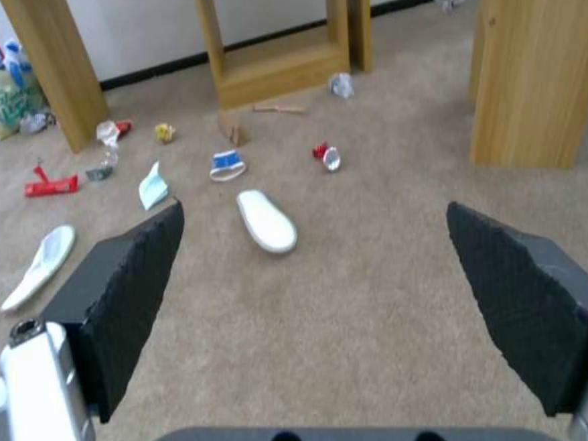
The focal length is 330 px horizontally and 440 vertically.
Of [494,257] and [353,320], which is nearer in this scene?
[494,257]

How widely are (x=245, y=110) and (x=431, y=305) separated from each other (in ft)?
3.291

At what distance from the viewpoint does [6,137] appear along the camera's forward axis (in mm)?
1723

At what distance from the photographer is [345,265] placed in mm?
759

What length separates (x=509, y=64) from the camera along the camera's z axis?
74.9 cm

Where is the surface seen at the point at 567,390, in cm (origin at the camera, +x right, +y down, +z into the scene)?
(6.5, 3.0, 7.7)

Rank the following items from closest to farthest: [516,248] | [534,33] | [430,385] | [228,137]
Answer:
[516,248] < [430,385] < [534,33] < [228,137]

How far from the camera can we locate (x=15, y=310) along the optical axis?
0.851 metres

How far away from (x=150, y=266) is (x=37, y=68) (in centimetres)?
158.1

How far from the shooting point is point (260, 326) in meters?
0.692

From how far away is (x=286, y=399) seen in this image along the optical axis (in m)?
0.586

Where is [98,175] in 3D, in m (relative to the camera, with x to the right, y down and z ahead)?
(-0.749, -0.130, 1.224)

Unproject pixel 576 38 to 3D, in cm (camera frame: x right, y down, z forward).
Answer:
(60.5, -29.2, 68.8)

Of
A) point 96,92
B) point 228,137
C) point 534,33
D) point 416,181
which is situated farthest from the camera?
point 96,92

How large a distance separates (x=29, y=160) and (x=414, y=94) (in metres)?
1.714

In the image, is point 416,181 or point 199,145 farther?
point 199,145

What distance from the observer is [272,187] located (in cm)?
99.6

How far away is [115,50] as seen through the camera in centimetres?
186.2

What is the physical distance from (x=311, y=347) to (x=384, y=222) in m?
0.324

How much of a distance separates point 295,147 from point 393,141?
0.327 metres

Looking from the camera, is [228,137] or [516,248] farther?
[228,137]

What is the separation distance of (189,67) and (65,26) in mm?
637

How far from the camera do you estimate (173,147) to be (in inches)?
50.95
